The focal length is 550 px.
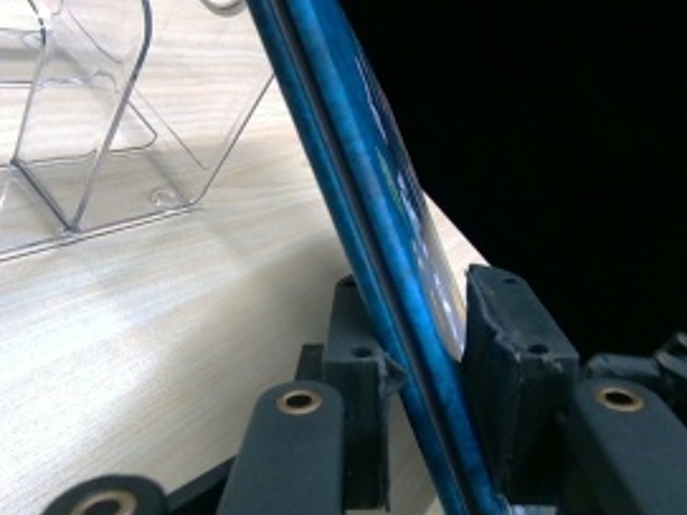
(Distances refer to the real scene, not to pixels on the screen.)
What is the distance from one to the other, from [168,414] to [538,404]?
0.662 feet

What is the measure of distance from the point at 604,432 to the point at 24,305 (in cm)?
23.9

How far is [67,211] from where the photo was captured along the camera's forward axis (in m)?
0.267

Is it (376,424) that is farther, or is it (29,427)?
(29,427)

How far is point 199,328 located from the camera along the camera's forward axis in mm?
278

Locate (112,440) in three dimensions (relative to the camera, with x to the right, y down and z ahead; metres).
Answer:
(-0.090, 0.072, 0.221)

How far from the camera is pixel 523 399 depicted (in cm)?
7.3

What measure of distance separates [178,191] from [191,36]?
0.280 feet

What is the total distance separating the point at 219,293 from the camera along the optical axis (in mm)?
300

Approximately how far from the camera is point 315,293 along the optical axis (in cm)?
34.5

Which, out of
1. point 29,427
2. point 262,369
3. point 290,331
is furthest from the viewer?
point 290,331

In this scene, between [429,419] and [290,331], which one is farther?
[290,331]

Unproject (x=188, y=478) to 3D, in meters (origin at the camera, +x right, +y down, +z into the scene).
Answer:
(-0.063, 0.091, 0.228)

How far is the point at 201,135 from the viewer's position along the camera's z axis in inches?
12.46

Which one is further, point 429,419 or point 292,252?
point 292,252

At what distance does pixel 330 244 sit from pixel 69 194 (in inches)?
6.58

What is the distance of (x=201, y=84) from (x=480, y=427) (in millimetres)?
264

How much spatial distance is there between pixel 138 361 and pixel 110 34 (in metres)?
0.136

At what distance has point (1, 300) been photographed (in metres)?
0.232

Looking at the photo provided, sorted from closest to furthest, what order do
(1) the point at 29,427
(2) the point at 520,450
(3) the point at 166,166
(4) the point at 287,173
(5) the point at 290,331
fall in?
(2) the point at 520,450 < (1) the point at 29,427 < (5) the point at 290,331 < (3) the point at 166,166 < (4) the point at 287,173

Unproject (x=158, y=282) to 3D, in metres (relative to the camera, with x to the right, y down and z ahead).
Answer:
(-0.092, 0.013, 0.282)

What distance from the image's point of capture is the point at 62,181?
0.276m

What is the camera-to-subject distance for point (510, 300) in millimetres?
91
